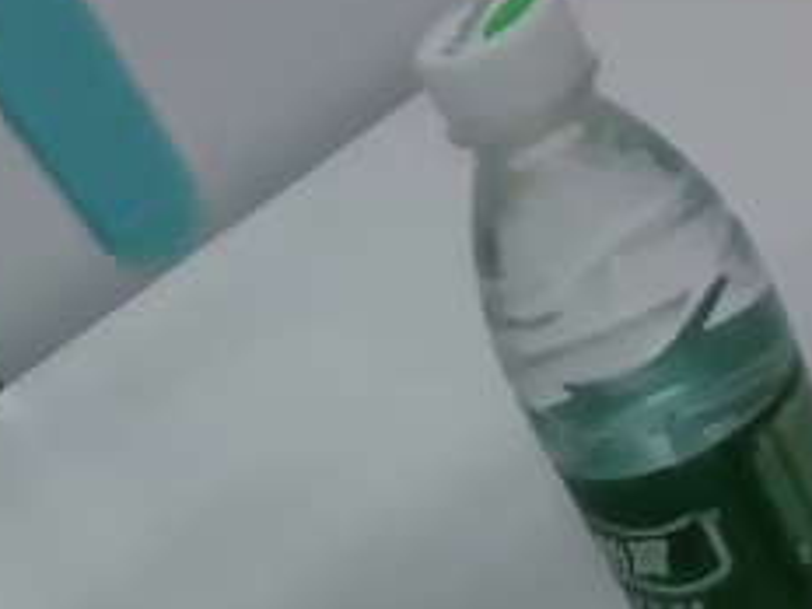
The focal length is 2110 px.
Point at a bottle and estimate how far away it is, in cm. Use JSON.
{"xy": [642, 344], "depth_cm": 43.2}
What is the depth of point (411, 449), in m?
0.673
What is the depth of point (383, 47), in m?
0.918
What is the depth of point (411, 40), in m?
0.923
